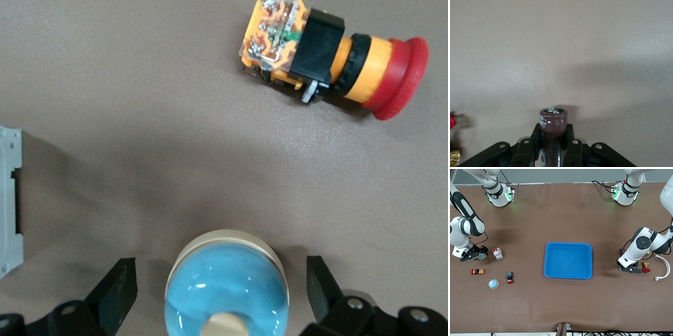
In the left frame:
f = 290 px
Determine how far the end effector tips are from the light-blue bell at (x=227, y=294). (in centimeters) 4.0
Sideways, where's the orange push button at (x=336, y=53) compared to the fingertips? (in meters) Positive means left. -0.053
